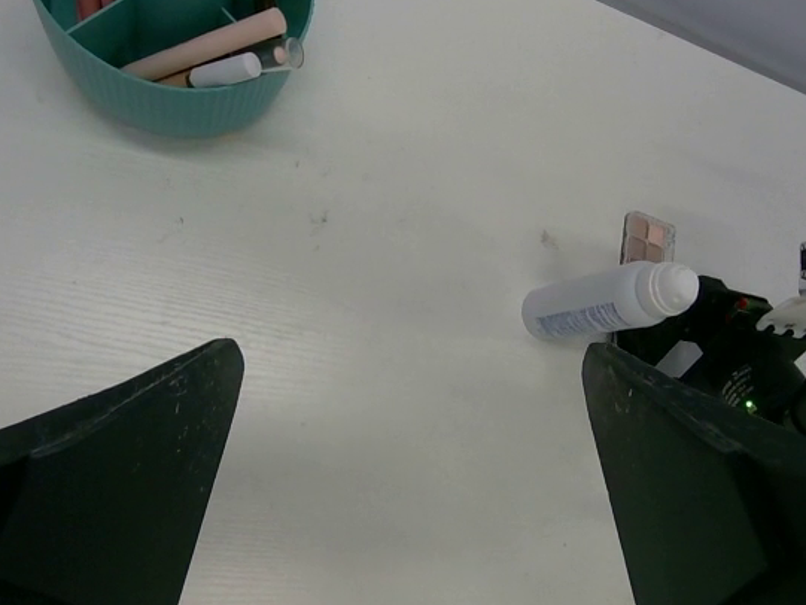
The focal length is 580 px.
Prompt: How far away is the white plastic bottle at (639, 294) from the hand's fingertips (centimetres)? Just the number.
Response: 24.7

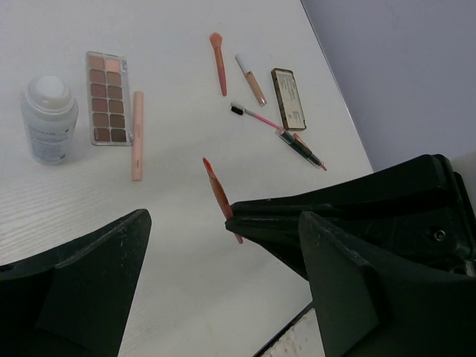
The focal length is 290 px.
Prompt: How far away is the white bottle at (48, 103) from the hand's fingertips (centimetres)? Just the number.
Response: 17.4

